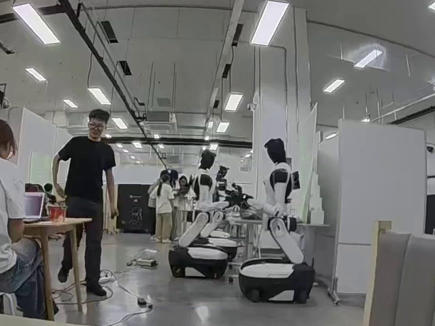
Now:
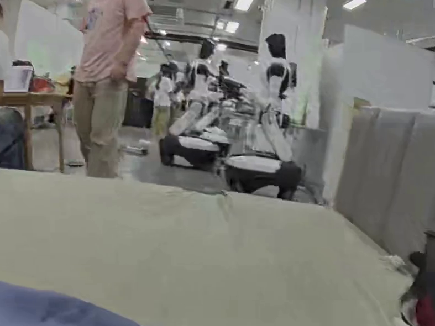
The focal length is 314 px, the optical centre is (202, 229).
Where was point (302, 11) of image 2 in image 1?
[289, 105]
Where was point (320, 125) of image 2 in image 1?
[325, 221]
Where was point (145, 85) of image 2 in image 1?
[146, 193]
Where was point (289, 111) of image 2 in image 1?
[294, 213]
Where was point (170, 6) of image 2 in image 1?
[162, 111]
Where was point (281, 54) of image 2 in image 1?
[282, 159]
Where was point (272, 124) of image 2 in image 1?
[280, 228]
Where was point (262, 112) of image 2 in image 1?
[270, 219]
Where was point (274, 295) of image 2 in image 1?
out of view
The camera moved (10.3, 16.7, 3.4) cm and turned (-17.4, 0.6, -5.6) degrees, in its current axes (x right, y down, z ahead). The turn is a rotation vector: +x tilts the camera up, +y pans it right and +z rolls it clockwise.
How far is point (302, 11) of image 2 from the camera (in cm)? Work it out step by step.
Same point in image 1: (289, 105)
Lens distortion: too large to triangulate
Estimated depth ≈ 465.0 cm
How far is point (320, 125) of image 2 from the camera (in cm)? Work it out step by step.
Same point in image 1: (325, 221)
Lens distortion: too large to triangulate
Estimated depth ≈ 308.7 cm
